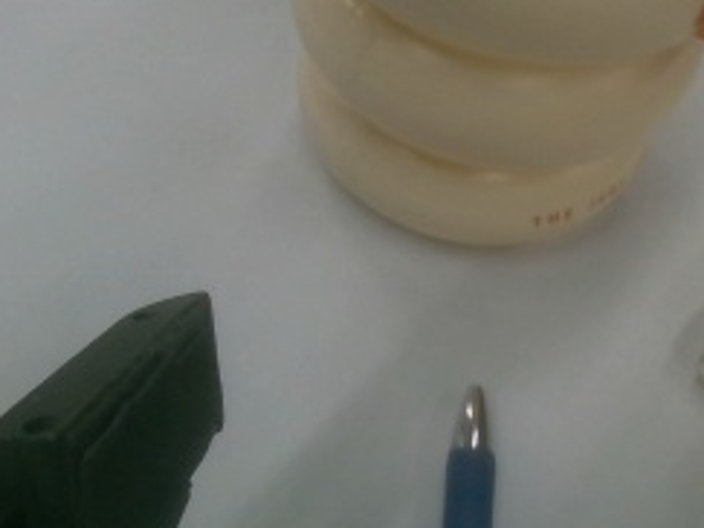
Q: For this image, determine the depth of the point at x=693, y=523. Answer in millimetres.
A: 141
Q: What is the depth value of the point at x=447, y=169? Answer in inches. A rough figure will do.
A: 6
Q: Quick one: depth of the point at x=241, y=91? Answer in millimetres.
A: 205
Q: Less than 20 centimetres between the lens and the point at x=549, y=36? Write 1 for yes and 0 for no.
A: 1
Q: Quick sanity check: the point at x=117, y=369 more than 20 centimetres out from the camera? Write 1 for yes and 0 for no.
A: 0
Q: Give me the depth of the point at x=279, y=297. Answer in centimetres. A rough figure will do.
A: 17
